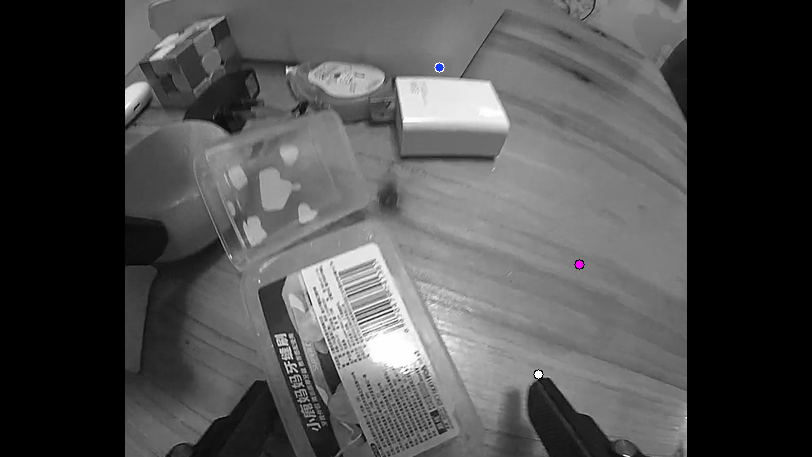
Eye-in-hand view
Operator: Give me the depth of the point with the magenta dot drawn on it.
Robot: It's roughly 14.7 centimetres from the lens.
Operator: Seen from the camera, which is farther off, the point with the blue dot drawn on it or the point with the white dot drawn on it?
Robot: The point with the blue dot drawn on it sits farther back.
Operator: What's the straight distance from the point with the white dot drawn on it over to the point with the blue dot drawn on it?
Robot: Close to 17.8 centimetres.
